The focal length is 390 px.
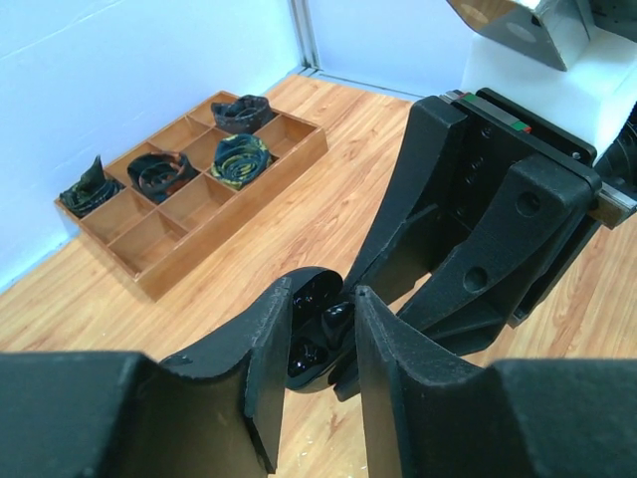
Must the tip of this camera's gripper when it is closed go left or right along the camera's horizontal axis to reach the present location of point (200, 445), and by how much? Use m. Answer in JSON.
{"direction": "left", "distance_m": 0.017}

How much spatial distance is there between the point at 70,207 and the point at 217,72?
1.185 ft

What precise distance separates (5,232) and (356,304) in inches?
24.94

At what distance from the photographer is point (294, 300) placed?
0.495ft

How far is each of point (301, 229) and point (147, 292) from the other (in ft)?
0.685

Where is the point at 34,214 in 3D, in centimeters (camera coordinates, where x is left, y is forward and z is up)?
(43.7, 57.8, 4.2)

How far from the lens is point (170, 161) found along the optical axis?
22.76 inches

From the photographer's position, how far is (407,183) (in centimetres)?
15.7

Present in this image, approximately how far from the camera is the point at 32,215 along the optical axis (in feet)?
1.890

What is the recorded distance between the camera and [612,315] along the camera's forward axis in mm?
381

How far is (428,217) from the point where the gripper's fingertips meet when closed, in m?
0.056

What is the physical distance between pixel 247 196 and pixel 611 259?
0.444 metres

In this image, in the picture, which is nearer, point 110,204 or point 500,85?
point 500,85

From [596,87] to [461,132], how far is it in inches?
1.65

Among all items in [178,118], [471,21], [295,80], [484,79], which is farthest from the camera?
[295,80]

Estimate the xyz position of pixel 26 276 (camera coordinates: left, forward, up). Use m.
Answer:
(0.439, 0.565, -0.050)

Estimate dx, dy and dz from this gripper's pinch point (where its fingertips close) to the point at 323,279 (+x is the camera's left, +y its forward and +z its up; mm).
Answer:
(0, 6, 4)

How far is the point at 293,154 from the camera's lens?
572mm

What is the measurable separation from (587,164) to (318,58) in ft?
2.804

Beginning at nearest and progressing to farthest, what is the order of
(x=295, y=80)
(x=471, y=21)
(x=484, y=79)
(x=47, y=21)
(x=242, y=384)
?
(x=242, y=384) → (x=471, y=21) → (x=484, y=79) → (x=47, y=21) → (x=295, y=80)

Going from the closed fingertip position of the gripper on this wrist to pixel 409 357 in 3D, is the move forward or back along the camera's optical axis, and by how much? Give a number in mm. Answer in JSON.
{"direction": "back", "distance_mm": 70}

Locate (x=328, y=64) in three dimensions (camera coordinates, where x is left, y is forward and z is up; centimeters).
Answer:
(-1.0, 87.4, 40.2)

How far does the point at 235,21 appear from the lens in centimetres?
71.8

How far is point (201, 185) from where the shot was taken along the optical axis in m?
0.573

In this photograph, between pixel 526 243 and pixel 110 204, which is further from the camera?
pixel 110 204

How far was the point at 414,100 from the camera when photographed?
69.7cm

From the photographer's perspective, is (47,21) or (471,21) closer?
(471,21)
